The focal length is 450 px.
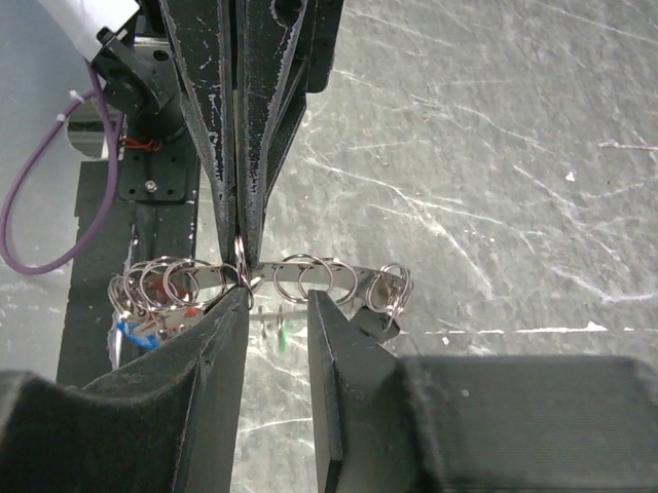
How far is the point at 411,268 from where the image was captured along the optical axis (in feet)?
1.581

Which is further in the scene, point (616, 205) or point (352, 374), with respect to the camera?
point (616, 205)

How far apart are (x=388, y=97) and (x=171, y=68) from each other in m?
0.274

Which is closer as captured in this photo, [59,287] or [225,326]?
[225,326]

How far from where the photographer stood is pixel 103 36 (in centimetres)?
34.5

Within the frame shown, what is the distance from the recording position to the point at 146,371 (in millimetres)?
78

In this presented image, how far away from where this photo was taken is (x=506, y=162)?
543 mm

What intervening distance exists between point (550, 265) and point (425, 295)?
5.85 inches

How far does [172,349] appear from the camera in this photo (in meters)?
0.091

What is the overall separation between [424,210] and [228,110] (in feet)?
1.310

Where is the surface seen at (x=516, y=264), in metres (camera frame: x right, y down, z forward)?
(0.203, 0.019, 0.501)

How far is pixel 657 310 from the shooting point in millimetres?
505

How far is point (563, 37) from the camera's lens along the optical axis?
2.046ft

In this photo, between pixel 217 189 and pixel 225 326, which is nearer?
pixel 225 326

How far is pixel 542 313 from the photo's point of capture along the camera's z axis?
19.12 inches

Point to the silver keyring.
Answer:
(334, 272)

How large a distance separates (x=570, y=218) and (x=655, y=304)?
0.410 feet

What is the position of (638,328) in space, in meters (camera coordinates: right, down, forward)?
(0.328, 0.087, 0.495)
